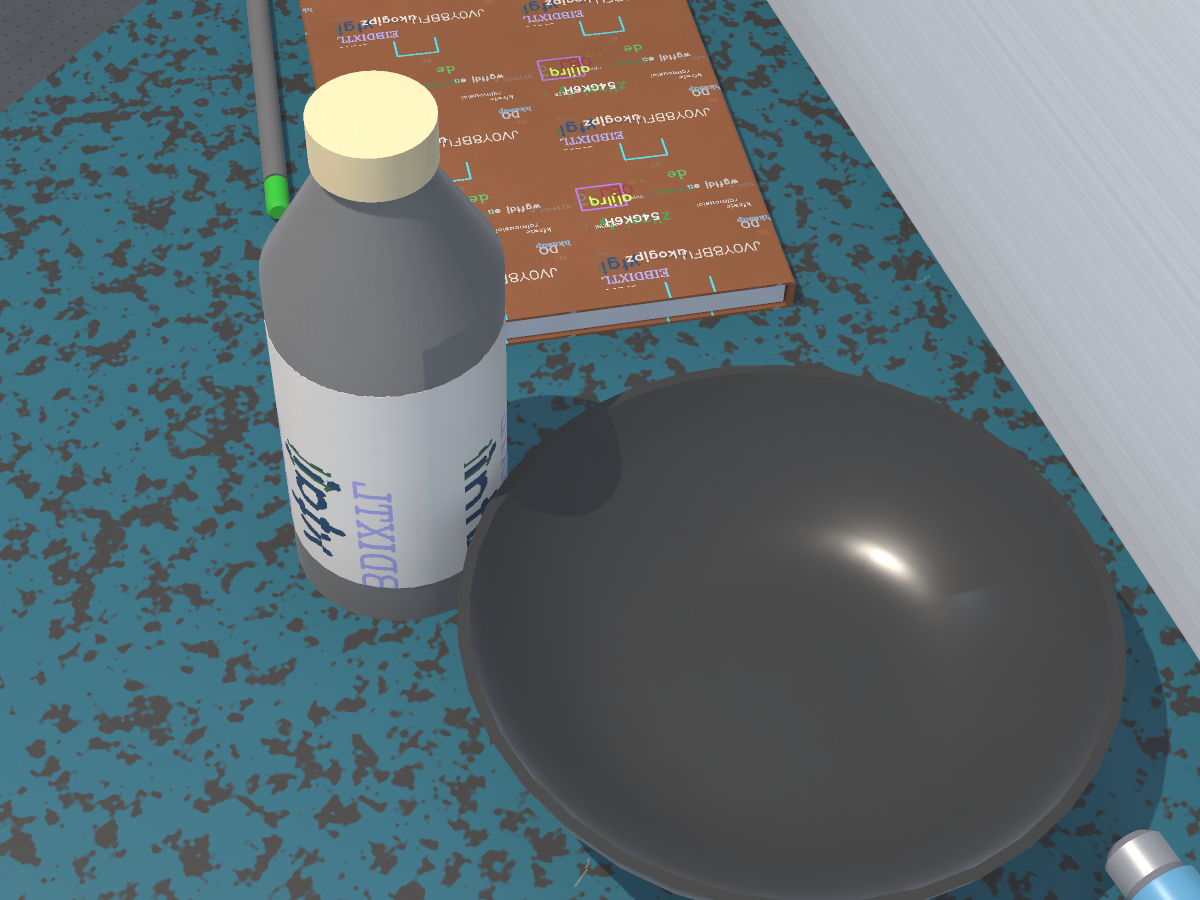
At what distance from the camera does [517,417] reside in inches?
23.66

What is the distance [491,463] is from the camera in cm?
52.5

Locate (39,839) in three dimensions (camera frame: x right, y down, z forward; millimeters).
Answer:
(-140, 97, 506)

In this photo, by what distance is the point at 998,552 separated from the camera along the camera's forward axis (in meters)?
0.544

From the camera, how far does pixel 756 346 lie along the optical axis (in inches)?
24.50

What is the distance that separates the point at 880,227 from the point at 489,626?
22.1cm

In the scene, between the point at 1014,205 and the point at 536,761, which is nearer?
the point at 536,761

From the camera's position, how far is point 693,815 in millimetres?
511

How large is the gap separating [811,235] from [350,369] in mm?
225

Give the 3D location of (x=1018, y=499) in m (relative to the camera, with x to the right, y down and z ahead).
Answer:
(0.111, 0.013, 0.540)

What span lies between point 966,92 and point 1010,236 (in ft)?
0.148

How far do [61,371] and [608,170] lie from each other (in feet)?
0.601

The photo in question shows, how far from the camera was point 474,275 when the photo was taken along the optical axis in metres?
0.477

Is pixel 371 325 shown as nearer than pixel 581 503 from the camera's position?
Yes

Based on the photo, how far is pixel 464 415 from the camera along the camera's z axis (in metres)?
0.499

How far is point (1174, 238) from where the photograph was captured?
511 millimetres

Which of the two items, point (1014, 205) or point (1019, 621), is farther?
point (1014, 205)
